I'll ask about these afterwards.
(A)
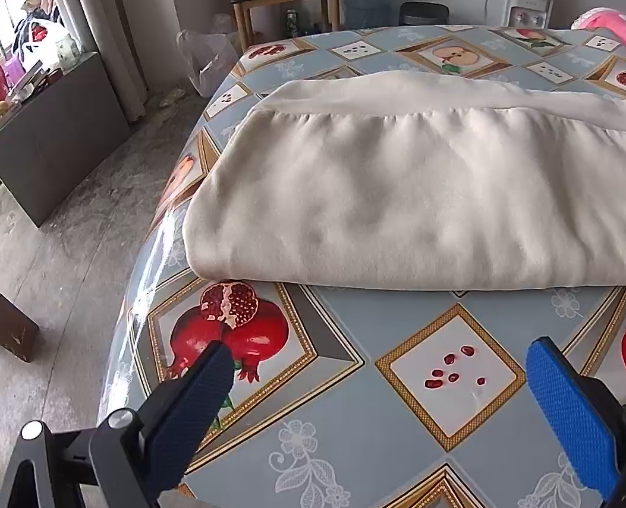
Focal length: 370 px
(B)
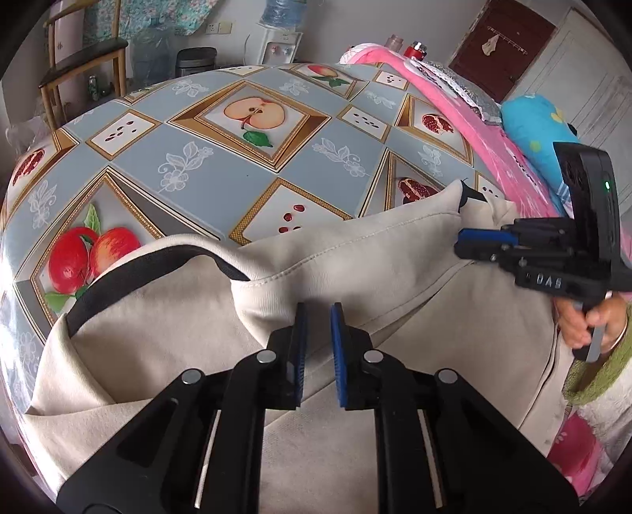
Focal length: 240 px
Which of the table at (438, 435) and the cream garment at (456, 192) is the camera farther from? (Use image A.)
the cream garment
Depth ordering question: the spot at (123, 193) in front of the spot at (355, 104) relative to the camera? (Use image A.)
no
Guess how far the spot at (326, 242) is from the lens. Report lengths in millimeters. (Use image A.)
239mm
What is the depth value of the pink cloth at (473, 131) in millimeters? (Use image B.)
379mm
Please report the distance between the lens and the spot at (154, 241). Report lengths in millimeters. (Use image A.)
311mm
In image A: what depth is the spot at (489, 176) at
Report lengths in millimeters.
237mm
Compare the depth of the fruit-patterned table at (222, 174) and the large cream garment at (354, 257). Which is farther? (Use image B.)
the fruit-patterned table
